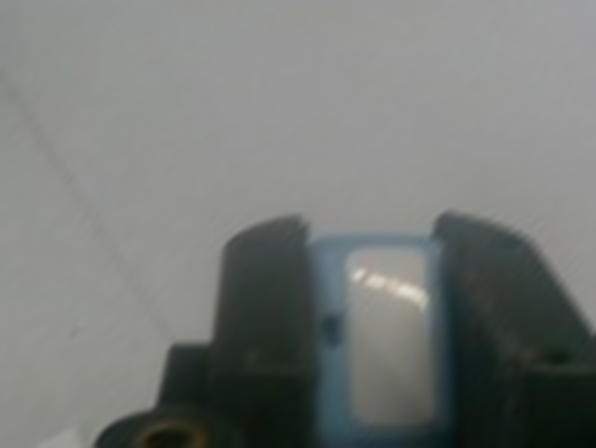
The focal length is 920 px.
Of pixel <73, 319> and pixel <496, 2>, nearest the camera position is pixel <73, 319>.
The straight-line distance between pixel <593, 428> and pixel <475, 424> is 1.2 cm.
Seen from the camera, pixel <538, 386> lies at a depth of 7.4 cm.
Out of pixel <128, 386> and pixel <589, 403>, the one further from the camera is pixel <128, 386>.
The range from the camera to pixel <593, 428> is 7.5 cm.
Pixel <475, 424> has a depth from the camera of 8.4 cm.
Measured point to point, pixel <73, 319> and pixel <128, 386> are 2.3 cm apart.
